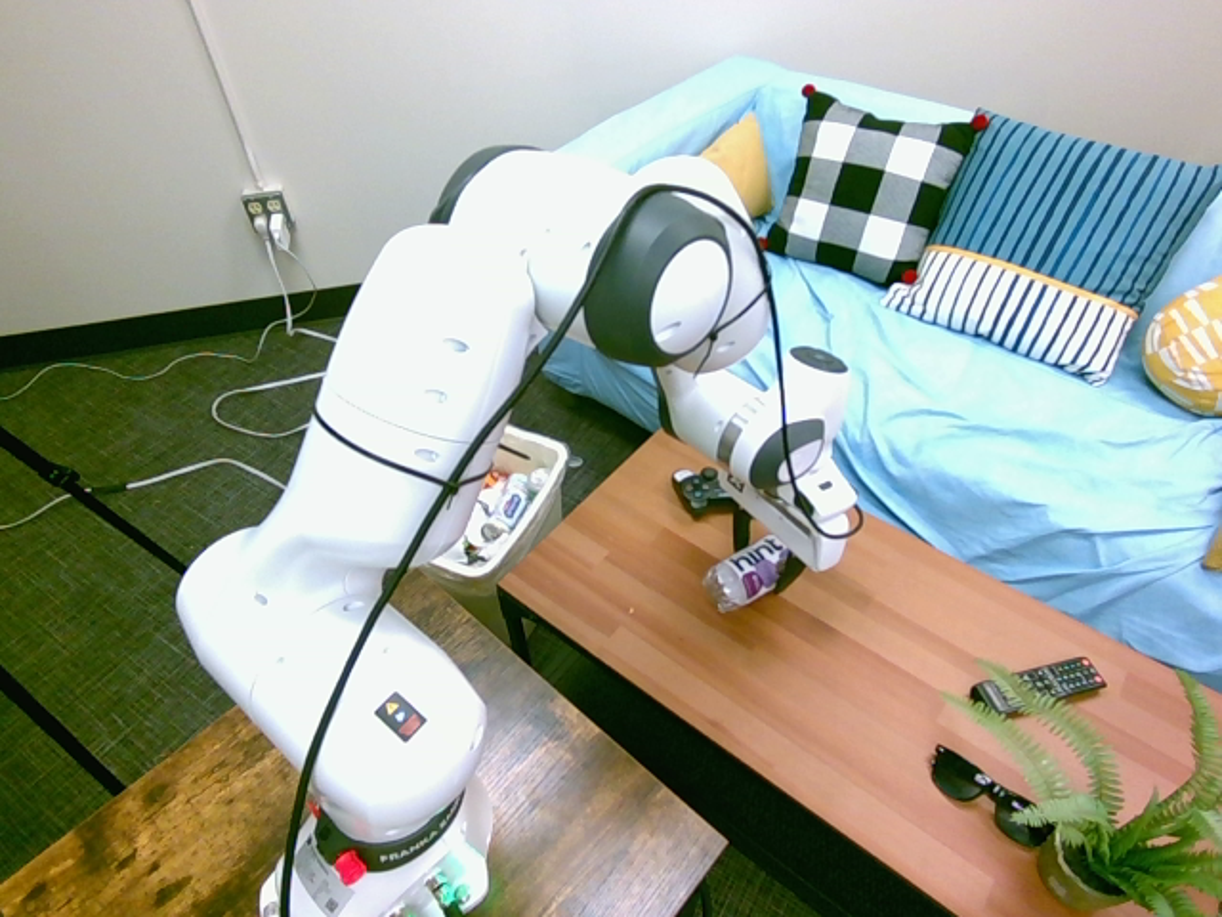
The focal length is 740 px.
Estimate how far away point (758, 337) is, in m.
0.599
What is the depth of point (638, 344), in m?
0.418
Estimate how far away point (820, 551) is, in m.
0.884
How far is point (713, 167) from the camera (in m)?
0.520
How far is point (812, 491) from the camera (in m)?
0.867
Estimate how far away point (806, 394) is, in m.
0.794
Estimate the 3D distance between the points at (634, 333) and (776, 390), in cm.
41.9
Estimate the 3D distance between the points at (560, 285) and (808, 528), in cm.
56.8
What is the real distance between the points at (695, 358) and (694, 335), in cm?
2.0
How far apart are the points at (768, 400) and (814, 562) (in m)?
0.233
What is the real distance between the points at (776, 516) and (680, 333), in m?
0.574
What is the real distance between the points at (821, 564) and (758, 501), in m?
0.119
